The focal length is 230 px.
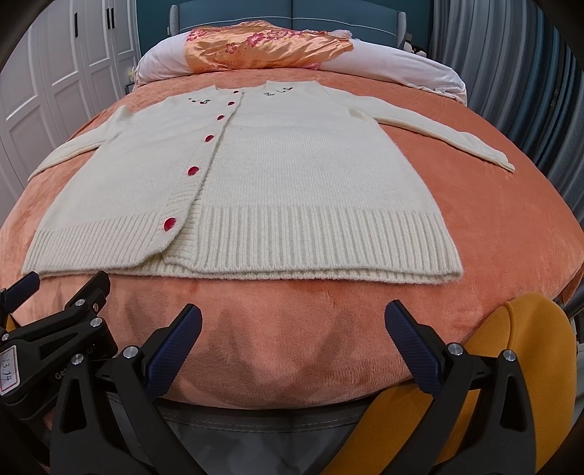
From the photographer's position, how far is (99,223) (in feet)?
0.529

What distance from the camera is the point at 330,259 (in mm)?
149

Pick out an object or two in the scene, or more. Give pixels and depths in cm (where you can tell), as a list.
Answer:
- cream knitted cardigan [284, 172]: 20.8 cm
- orange bedspread [492, 219]
- satin orange floral pillow [262, 43]: 66.6 cm

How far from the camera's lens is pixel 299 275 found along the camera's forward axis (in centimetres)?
14.5

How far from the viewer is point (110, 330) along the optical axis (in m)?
0.111

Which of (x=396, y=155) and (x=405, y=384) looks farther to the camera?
(x=396, y=155)

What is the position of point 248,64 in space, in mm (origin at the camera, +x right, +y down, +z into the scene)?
(-184, -734, 743)

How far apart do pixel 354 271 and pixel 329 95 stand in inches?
15.88

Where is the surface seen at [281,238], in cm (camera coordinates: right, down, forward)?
(-0.7, 0.0, 15.8)

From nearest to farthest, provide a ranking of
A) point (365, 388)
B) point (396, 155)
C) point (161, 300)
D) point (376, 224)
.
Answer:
point (365, 388) → point (161, 300) → point (376, 224) → point (396, 155)

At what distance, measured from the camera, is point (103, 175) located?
0.706ft

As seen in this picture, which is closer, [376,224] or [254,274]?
[254,274]

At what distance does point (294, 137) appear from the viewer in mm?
259

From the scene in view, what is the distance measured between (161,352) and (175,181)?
0.570ft

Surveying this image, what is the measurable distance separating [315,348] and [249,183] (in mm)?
145

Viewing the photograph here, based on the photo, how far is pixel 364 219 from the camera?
171mm

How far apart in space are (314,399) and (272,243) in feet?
0.349

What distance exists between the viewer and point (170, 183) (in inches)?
7.63
